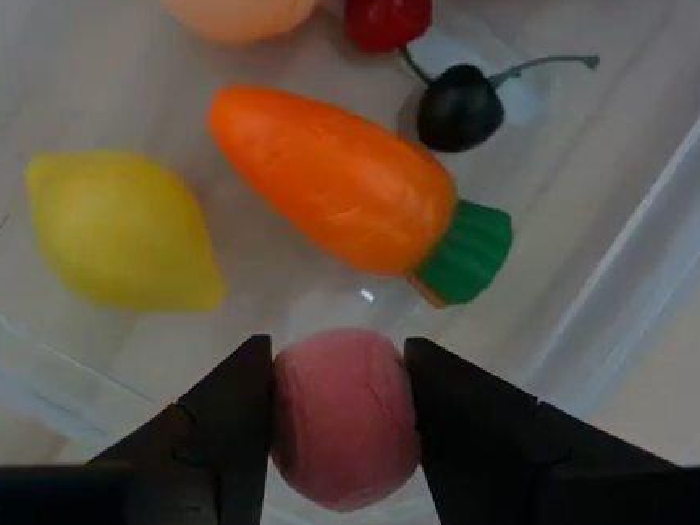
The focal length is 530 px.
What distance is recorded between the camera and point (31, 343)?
15.9cm

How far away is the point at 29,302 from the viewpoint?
0.157 m

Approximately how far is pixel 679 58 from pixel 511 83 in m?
0.055

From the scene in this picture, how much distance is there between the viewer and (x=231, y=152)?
129mm

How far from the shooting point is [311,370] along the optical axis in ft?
0.302

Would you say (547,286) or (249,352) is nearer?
(249,352)

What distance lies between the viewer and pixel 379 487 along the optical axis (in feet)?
0.292

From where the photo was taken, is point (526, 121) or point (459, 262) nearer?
point (459, 262)

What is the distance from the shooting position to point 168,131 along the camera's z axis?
154 mm

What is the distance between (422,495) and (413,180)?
0.119m

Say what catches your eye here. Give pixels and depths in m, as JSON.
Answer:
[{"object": "yellow lemon", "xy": [123, 230], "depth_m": 0.123}, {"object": "orange carrot", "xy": [354, 188], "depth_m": 0.126}, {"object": "small red fruit", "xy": [390, 10], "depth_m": 0.142}, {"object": "pink-red fruit", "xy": [341, 417], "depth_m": 0.088}, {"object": "dark berry", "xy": [463, 110], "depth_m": 0.146}]

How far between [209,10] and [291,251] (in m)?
0.074

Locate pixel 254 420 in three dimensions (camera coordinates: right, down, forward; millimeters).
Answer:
(-15, 25, 79)

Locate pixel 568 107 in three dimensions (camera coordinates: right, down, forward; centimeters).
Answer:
(6.7, -4.8, 17.2)

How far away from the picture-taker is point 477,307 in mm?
179

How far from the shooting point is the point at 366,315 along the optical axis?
0.173m

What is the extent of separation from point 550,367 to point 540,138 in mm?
77
